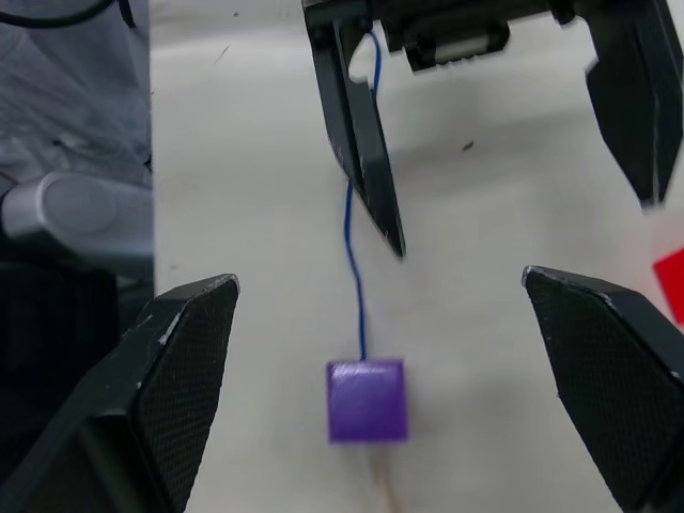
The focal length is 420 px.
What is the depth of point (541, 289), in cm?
9.7
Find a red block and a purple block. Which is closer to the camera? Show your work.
Red block: pixel (668, 269), depth ≈ 17.6 cm
Purple block: pixel (367, 390), depth ≈ 14.6 cm
Depths: 14.6 < 17.6
Closer: purple block
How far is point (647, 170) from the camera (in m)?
0.125
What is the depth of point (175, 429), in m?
0.067
